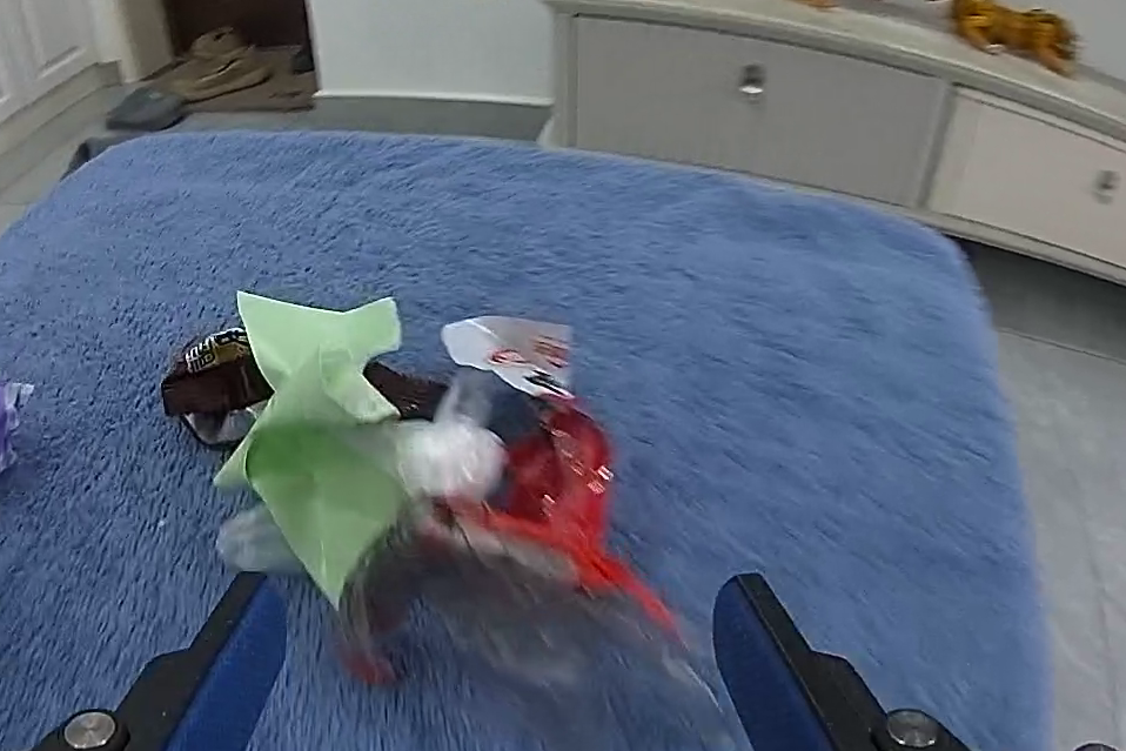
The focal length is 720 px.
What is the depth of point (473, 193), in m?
0.364
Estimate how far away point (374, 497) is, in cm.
18.9
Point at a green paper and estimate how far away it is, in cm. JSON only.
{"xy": [324, 437], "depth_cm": 19.0}
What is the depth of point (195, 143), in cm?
44.5
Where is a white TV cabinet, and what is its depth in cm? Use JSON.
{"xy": [922, 131], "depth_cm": 90.8}
